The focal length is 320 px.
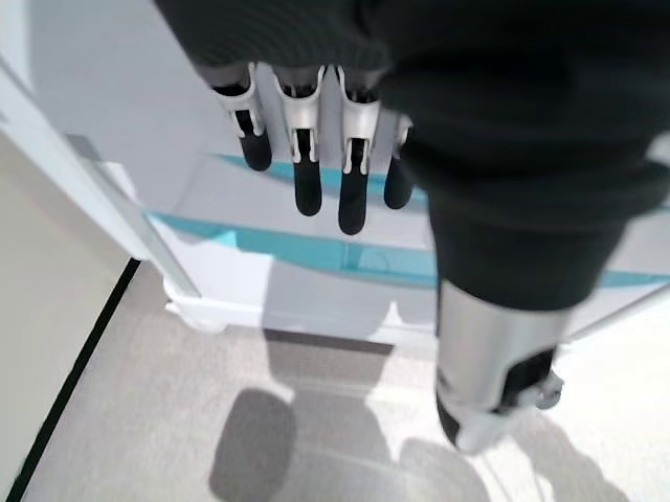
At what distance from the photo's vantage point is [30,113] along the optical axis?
8.26 inches

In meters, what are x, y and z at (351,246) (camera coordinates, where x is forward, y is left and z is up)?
(0.265, -0.018, 0.025)

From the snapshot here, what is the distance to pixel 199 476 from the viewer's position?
0.479m

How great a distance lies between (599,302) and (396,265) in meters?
0.196

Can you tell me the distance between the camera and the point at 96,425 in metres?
0.513

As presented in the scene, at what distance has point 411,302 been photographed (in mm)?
334

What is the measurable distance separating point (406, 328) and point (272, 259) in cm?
19.1

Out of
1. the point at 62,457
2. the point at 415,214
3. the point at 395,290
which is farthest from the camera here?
the point at 62,457

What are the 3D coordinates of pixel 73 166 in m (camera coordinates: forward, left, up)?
(0.245, 0.193, 0.082)

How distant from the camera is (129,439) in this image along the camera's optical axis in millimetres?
503

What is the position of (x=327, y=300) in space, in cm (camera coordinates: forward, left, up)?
(35.9, 0.3, -2.8)

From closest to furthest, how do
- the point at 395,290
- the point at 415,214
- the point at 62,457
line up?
1. the point at 415,214
2. the point at 395,290
3. the point at 62,457

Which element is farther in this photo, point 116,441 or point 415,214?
point 116,441

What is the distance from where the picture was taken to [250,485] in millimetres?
476

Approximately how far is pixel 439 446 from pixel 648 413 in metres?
0.378

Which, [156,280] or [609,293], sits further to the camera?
[156,280]

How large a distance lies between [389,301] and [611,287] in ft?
0.617

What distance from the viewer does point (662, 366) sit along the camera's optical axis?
605mm

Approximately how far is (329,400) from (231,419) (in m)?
0.161

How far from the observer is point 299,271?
0.313 meters

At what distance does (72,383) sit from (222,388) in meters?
0.250

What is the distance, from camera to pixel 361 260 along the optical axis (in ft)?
0.926

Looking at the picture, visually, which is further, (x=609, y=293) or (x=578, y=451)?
(x=578, y=451)
